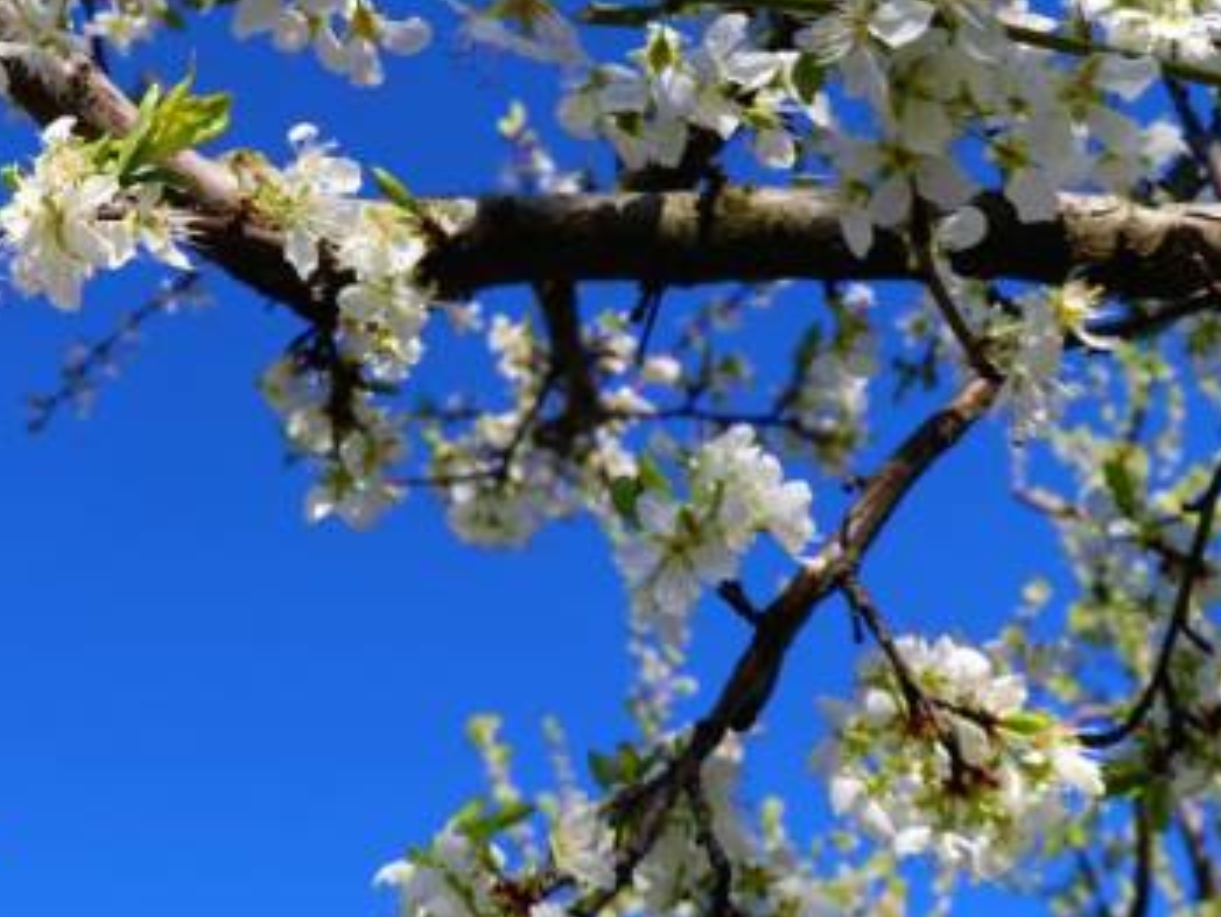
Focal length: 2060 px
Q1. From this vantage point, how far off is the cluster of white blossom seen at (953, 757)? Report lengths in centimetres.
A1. approximately 49.2 centimetres

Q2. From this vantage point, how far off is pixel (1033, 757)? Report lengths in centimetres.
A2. approximately 48.9 centimetres

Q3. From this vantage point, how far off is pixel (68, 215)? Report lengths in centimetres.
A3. approximately 43.6 centimetres

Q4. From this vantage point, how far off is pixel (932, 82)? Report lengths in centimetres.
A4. approximately 43.7 centimetres

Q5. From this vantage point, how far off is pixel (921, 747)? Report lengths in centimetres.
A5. approximately 49.4 centimetres

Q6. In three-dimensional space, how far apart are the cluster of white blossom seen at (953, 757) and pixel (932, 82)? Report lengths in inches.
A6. approximately 6.4 inches

